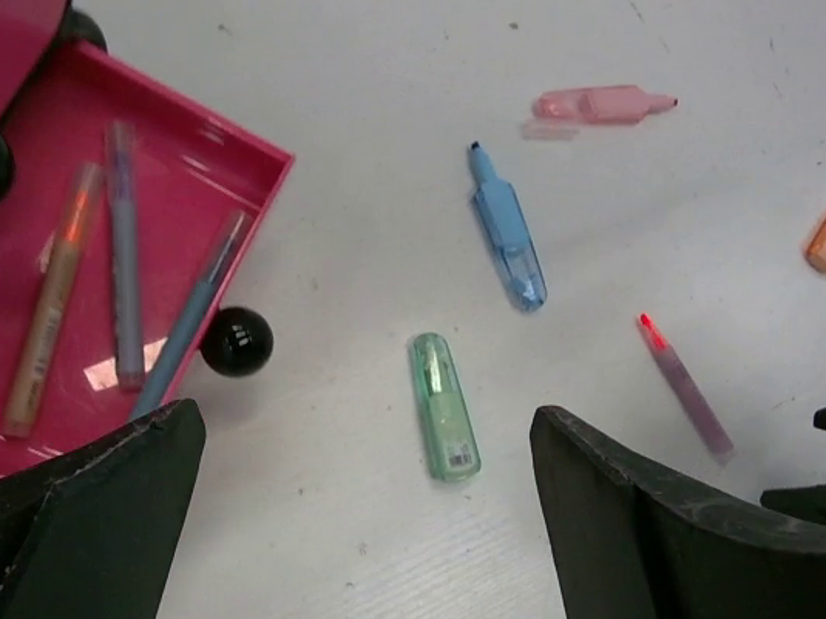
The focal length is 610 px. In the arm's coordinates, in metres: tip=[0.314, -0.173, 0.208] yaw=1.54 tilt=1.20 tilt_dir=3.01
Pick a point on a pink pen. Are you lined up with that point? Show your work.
Pink pen: pixel (697, 406)
Going straight down, the gripper lands at: (289, 484)
Gap right in the image ≈ 0.260 m
Gap up in the image ≈ 0.054 m
Image right, in the arm's axes = (cos(yaw), sin(yaw)) = (cos(1.54), sin(1.54)) = (0.031, 1.000)
Image up, in the arm's axes = (-sin(yaw), cos(yaw)) = (-1.000, 0.031)
Move = gap right × image right + gap up × image up = 0.260 × (0.031, 1.000) + 0.054 × (-1.000, 0.031) = (-0.046, 0.262) m
Goal = tip + move = (0.314, -0.173) + (-0.046, 0.262) = (0.268, 0.089) m
Distance to move = √((-0.046)² + 0.262²) = 0.266 m
Lined up (within 0.02 m)? 0.266 ≥ 0.02, so no
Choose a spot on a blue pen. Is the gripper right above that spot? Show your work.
Blue pen: pixel (497, 206)
Going straight down, the gripper lands at: (289, 484)
Gap right in the image ≈ 0.120 m
Gap up in the image ≈ 0.173 m
Image right, in the arm's axes = (cos(yaw), sin(yaw)) = (cos(1.54), sin(1.54)) = (0.031, 1.000)
Image up, in the arm's axes = (-sin(yaw), cos(yaw)) = (-1.000, 0.031)
Move = gap right × image right + gap up × image up = 0.120 × (0.031, 1.000) + 0.173 × (-1.000, 0.031) = (-0.169, 0.125) m
Goal = tip + move = (0.314, -0.173) + (-0.169, 0.125) = (0.145, -0.048) m
Distance to move = √((-0.169)² + 0.125²) = 0.210 m
Lined up (within 0.02 m)? 0.210 ≥ 0.02, so no
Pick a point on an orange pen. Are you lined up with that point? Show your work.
Orange pen: pixel (68, 243)
Going straight down, the gripper lands at: (289, 484)
Gap right in the image ≈ -0.104 m
Gap up in the image ≈ 0.090 m
Image right, in the arm's axes = (cos(yaw), sin(yaw)) = (cos(1.54), sin(1.54)) = (0.031, 1.000)
Image up, in the arm's axes = (-sin(yaw), cos(yaw)) = (-1.000, 0.031)
Move = gap right × image right + gap up × image up = -0.104 × (0.031, 1.000) + 0.090 × (-1.000, 0.031) = (-0.093, -0.101) m
Goal = tip + move = (0.314, -0.173) + (-0.093, -0.101) = (0.221, -0.274) m
Distance to move = √((-0.093)² + (-0.101)²) = 0.137 m
Lined up (within 0.02 m)? 0.137 ≥ 0.02, so no
